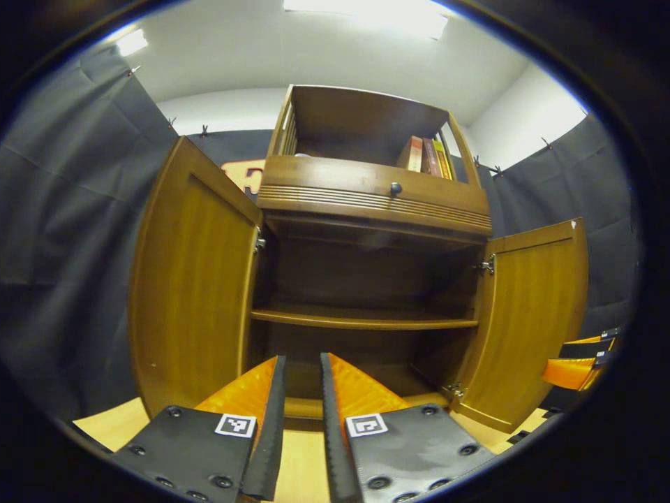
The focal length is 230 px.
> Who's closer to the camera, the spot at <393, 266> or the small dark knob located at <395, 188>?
small dark knob located at <395, 188>
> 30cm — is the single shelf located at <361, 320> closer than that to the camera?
No.
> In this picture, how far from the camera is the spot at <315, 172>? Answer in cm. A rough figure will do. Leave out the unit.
46
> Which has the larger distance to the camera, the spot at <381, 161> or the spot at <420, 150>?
spot at <381, 161>
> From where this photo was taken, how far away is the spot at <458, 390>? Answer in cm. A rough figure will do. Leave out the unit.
40
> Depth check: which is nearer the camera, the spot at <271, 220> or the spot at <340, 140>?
spot at <271, 220>
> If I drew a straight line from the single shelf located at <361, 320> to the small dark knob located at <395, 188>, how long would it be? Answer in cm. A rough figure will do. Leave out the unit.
32
